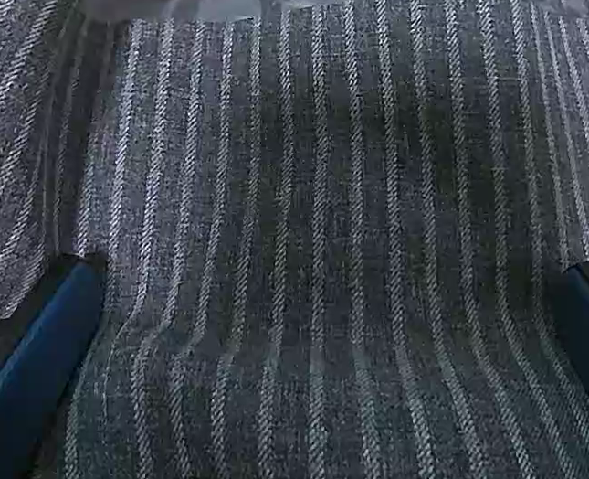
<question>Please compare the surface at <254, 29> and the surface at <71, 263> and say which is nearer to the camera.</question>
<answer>the surface at <71, 263></answer>
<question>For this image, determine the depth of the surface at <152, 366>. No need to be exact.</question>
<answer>around 10 cm</answer>
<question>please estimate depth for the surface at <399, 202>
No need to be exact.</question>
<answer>around 11 cm</answer>
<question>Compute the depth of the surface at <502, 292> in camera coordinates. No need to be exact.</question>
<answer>around 11 cm</answer>
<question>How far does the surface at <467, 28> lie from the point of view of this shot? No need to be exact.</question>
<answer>around 12 cm</answer>
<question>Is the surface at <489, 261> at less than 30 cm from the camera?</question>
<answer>yep</answer>
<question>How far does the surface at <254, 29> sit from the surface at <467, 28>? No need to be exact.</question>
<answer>around 5 cm</answer>
